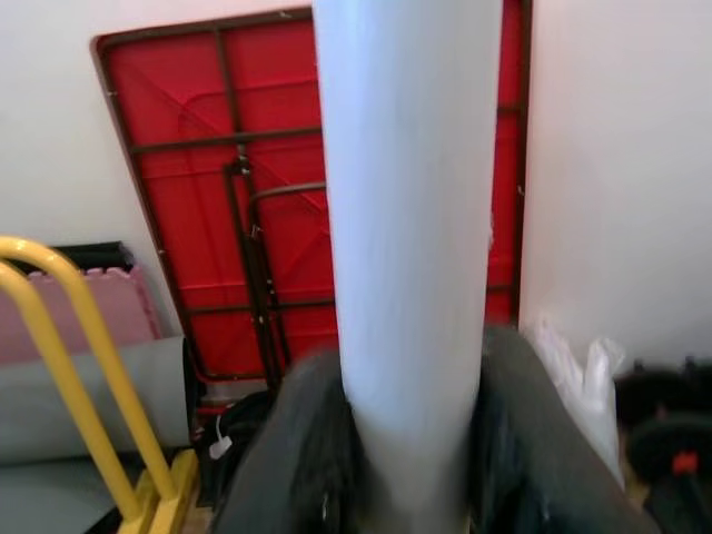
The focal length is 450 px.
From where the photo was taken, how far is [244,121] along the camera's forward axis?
35.77 inches

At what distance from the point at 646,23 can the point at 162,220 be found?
1051 mm

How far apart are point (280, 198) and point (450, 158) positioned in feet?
2.990

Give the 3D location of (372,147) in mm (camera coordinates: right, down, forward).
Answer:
(3, -19, 76)

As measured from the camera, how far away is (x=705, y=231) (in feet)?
3.182

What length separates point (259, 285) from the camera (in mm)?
1009

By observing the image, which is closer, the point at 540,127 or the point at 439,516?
the point at 439,516

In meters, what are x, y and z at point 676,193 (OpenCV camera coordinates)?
(0.676, -0.146, 0.943)

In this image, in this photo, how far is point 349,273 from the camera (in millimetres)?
67

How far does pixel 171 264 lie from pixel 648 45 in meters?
1.086

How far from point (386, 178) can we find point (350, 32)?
0.079ft

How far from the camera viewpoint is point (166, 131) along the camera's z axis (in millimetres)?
920

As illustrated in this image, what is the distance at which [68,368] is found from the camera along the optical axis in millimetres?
851

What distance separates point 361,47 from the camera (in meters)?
0.073

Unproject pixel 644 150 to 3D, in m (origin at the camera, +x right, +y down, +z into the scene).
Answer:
(0.591, -0.228, 0.916)

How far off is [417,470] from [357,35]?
0.071 m

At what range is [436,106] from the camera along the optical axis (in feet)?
0.249

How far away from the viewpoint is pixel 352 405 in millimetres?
72

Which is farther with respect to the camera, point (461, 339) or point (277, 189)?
point (277, 189)

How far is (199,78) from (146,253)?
44.6 cm
